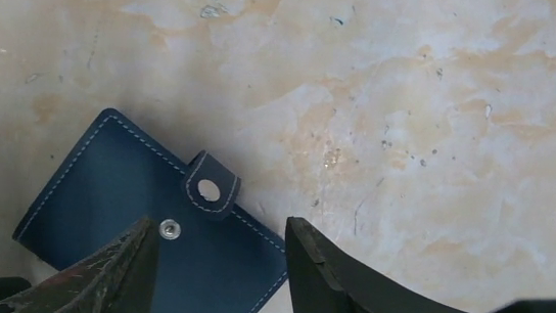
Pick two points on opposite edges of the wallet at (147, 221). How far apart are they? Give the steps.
Physical size ≈ 10.5 cm
Edges: (63, 162), (263, 304)
Apparent size = √((263 − 63)² + (304 − 162)²) = 245 px
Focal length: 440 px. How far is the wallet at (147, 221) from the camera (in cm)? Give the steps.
Depth = focal length × physical size / apparent size = 440 × 10.5 / 245 = 18.9 cm
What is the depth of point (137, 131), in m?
0.19
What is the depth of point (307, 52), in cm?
20.3
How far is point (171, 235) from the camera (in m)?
0.19
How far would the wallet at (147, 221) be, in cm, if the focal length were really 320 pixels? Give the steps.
Depth = focal length × physical size / apparent size = 320 × 10.5 / 245 = 13.7 cm
